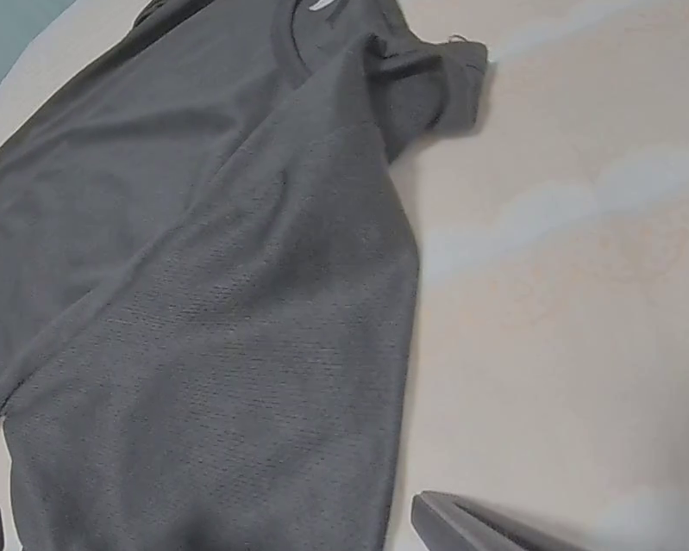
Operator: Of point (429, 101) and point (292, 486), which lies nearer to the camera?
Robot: point (292, 486)
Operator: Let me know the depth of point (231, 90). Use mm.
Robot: about 223 millimeters
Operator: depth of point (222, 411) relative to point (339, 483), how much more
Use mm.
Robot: about 22 millimeters
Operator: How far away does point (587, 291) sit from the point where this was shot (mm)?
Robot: about 107 millimeters
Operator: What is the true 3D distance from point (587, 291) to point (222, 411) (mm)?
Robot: about 100 millimeters
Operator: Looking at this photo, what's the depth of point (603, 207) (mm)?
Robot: about 115 millimeters
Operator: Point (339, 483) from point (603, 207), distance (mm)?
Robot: about 95 millimeters
